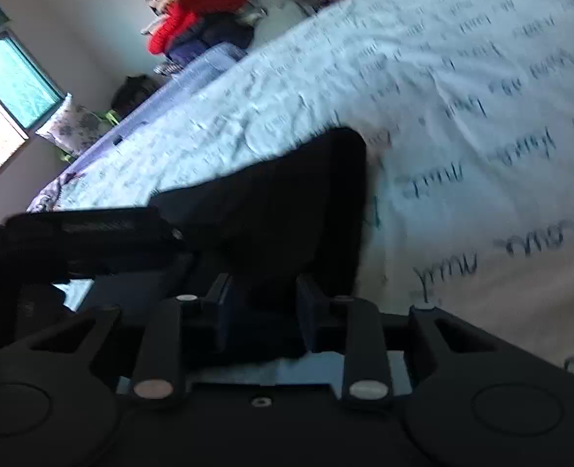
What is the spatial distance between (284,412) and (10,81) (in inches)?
130.16

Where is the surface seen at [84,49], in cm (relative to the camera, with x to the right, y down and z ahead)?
(-190.5, -171.1, 272.9)

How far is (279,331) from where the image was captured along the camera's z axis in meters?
0.178

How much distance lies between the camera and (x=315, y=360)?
0.165 metres

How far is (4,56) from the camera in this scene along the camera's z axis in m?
2.086

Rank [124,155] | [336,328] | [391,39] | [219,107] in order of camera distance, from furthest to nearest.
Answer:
[124,155]
[219,107]
[391,39]
[336,328]

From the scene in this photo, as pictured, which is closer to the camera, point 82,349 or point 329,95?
point 82,349

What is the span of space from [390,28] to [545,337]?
0.411 meters

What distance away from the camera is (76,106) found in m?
2.342

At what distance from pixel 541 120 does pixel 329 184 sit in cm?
13.6

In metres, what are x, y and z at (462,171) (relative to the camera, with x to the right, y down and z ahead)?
(0.098, -0.032, 0.185)

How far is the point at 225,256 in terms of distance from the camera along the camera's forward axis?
0.760 feet

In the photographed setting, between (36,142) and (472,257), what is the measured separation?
2.958m

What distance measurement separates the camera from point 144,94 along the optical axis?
9.238 ft

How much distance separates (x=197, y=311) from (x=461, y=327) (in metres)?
0.067

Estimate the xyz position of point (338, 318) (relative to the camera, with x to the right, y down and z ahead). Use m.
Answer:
(0.014, 0.023, 0.095)

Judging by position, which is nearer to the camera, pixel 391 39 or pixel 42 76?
pixel 391 39

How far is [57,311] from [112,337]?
13.1cm

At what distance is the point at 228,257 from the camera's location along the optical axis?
229mm

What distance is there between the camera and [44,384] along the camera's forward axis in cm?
5.1

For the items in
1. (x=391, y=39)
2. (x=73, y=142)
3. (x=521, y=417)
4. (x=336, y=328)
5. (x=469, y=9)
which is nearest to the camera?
(x=521, y=417)

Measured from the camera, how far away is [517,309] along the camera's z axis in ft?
0.390
